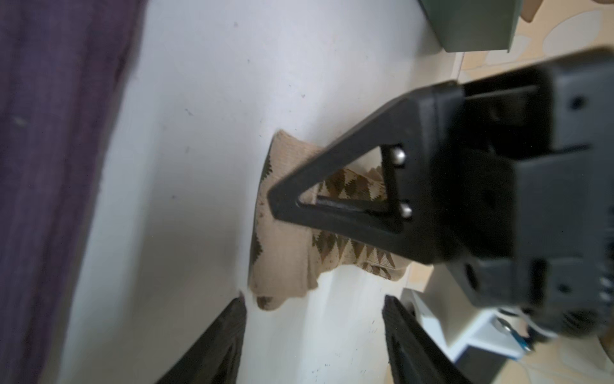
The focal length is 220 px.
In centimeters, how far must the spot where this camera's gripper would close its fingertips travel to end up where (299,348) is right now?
12.6

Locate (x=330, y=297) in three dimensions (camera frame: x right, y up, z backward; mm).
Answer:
(18, -103, -214)

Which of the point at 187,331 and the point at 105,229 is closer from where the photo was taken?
the point at 105,229

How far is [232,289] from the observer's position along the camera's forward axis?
0.390 feet

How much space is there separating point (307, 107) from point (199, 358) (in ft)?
0.376

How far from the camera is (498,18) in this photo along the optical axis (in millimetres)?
237

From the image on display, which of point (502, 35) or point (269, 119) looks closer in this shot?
point (269, 119)

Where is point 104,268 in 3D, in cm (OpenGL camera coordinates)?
(-7.1, -2.6, -7.4)

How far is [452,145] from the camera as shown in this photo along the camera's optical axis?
0.083 metres

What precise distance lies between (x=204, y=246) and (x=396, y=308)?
0.086m

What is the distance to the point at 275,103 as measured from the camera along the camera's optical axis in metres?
0.110

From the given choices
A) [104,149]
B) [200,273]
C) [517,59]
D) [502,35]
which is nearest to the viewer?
[104,149]

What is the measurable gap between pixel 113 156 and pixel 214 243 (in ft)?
0.171

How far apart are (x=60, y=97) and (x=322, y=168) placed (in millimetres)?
81

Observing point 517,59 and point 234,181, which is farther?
point 517,59

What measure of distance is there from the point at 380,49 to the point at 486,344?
0.198m

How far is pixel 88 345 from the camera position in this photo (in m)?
0.075

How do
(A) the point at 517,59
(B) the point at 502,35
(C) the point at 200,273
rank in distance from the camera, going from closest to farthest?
1. (C) the point at 200,273
2. (B) the point at 502,35
3. (A) the point at 517,59

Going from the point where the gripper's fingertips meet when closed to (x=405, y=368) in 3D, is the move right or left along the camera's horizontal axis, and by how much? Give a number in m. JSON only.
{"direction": "right", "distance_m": 0.035}

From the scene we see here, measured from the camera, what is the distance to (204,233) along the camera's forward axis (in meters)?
0.099

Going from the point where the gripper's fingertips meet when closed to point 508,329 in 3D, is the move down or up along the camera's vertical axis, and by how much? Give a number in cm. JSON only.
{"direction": "down", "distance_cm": 2.6}

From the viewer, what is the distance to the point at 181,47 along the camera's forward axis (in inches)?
2.96

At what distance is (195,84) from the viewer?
8.1 centimetres

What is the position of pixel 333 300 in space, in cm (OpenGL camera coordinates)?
(2.1, -10.9, -22.0)

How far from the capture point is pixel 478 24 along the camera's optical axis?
0.253m

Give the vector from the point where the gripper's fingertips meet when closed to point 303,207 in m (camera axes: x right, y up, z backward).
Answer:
(-0.003, 0.041, -0.013)
